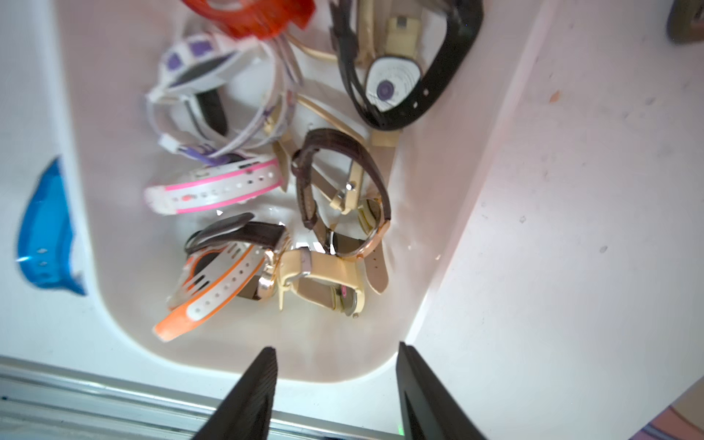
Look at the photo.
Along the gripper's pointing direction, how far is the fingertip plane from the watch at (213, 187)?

It's 4.8 centimetres.

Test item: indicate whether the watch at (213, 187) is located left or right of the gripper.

Left, I think.

